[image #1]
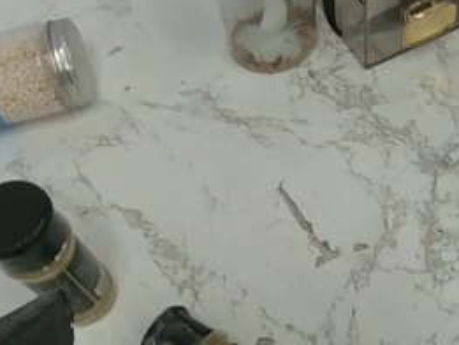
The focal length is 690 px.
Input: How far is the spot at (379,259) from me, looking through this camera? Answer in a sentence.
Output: In this image, the depth of the spot at (379,259) is roughly 39.8 cm.
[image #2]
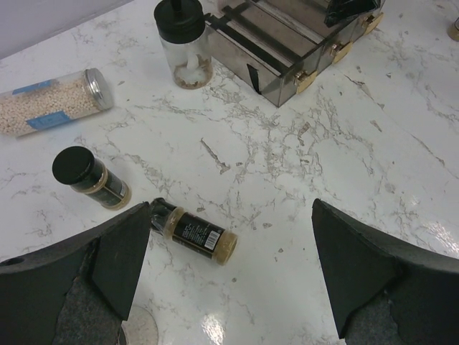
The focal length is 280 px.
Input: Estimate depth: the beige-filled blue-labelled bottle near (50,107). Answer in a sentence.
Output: The depth at the beige-filled blue-labelled bottle near (50,107) is 38.0 cm.
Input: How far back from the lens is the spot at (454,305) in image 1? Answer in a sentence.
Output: The depth at the spot at (454,305) in image 1 is 37.5 cm.
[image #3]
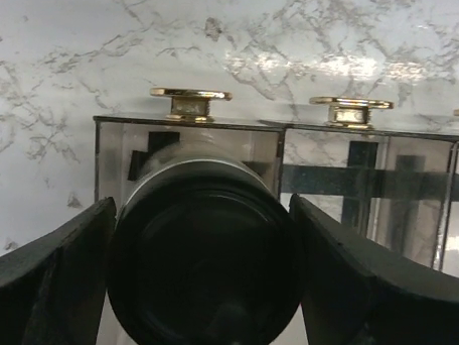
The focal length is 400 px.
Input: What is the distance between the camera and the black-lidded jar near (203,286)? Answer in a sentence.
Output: The black-lidded jar near (203,286) is at a depth of 11.1 cm.
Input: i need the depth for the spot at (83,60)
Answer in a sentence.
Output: The spot at (83,60) lies at roughly 21.5 cm from the camera.
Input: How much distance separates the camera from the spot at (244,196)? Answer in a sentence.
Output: Relative to the camera, the spot at (244,196) sits at a depth of 11.5 cm.
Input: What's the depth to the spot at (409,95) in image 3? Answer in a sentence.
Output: By my estimate, the spot at (409,95) in image 3 is 23.8 cm from the camera.
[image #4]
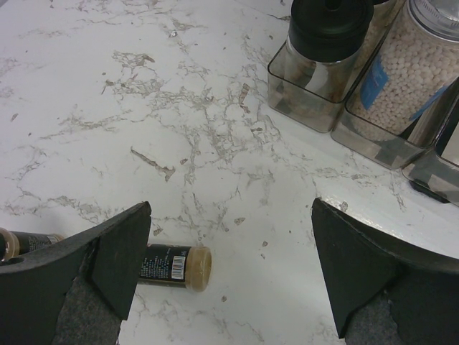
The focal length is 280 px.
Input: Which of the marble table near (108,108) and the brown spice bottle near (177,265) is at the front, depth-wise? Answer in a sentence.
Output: In the depth comparison of the marble table near (108,108) and the brown spice bottle near (177,265), the closer one is the brown spice bottle.
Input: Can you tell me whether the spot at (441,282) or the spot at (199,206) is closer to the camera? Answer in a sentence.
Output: Between the spot at (441,282) and the spot at (199,206), the one closer to the camera is the spot at (441,282).
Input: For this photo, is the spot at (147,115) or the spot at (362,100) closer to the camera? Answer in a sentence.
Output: From the camera's viewpoint, the closer of the spot at (147,115) and the spot at (362,100) is the spot at (362,100).
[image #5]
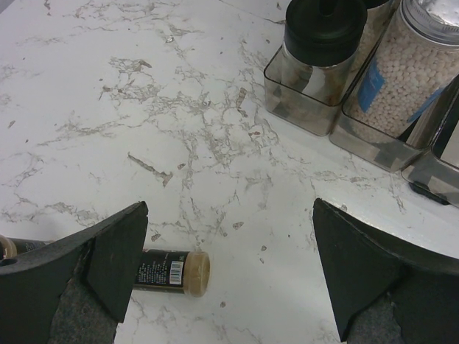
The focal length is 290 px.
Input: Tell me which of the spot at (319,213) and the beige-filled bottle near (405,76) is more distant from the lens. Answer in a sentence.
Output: Comparing the beige-filled bottle near (405,76) and the spot at (319,213), the more distant object is the beige-filled bottle near (405,76).
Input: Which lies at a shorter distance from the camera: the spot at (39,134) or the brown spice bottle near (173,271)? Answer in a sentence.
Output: In this photo, of the spot at (39,134) and the brown spice bottle near (173,271), the one closer to the camera is the brown spice bottle near (173,271).
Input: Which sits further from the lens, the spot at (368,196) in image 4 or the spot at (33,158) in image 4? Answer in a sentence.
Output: Of the two, the spot at (33,158) in image 4 and the spot at (368,196) in image 4, the farther is the spot at (33,158) in image 4.
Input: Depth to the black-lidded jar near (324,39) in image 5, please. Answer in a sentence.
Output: The distance from the camera to the black-lidded jar near (324,39) in image 5 is 21.5 cm.
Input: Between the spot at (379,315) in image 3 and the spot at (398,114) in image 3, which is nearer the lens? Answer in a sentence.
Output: Of the two, the spot at (398,114) in image 3 and the spot at (379,315) in image 3, the one nearest the camera is the spot at (379,315) in image 3.
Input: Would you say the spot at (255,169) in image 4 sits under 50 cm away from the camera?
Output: Yep.
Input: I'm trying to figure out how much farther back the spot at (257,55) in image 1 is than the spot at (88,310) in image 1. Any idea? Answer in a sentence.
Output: Taking the spot at (88,310) in image 1 as the reference, the spot at (257,55) in image 1 is farther away by 7.3 cm.
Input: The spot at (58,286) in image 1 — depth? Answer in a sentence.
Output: Measured from the camera, the spot at (58,286) in image 1 is 36.0 cm away.
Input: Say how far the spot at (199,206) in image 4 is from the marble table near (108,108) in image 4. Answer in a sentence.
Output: Measured in 3D, the distance from the spot at (199,206) in image 4 to the marble table near (108,108) in image 4 is 17.1 cm.
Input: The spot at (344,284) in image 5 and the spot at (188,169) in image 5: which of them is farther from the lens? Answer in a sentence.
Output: Between the spot at (344,284) in image 5 and the spot at (188,169) in image 5, the more distant from the lens is the spot at (188,169) in image 5.
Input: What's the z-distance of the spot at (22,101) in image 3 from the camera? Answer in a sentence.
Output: The spot at (22,101) in image 3 lies at roughly 21.5 cm from the camera.
